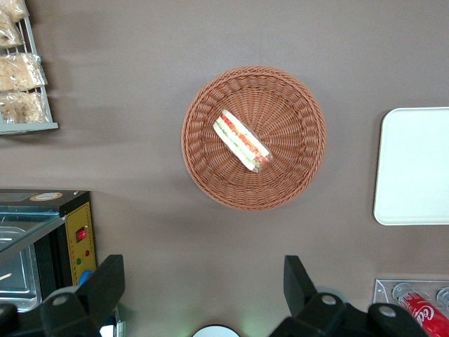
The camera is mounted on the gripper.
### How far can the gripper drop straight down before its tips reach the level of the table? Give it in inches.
18.3 inches

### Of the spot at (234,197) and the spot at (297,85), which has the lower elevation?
the spot at (234,197)

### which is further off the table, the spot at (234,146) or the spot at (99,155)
the spot at (234,146)

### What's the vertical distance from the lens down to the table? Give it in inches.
24.1 inches

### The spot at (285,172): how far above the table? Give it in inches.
0.6 inches

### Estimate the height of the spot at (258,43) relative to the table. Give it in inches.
0.0 inches

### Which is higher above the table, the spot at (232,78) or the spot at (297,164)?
the spot at (232,78)

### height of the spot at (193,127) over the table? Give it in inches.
1.6 inches

